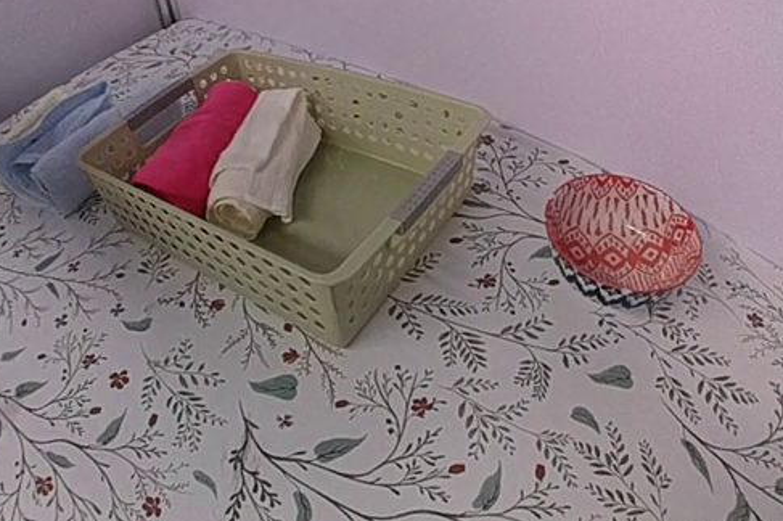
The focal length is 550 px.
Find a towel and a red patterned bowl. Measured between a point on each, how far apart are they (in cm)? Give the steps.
Towel: at (262, 163), depth ≈ 42.8 cm
Red patterned bowl: at (616, 229), depth ≈ 39.8 cm
Difference across the image ≈ 28.5 cm
Depth difference = 42.8 - 39.8 = 3.0 cm
Distance = √(difference across the image² + depth difference²) = √(28.5² + 3.0²) = 28.7 cm
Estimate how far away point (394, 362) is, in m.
0.362
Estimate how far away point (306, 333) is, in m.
0.383
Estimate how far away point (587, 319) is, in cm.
37.0
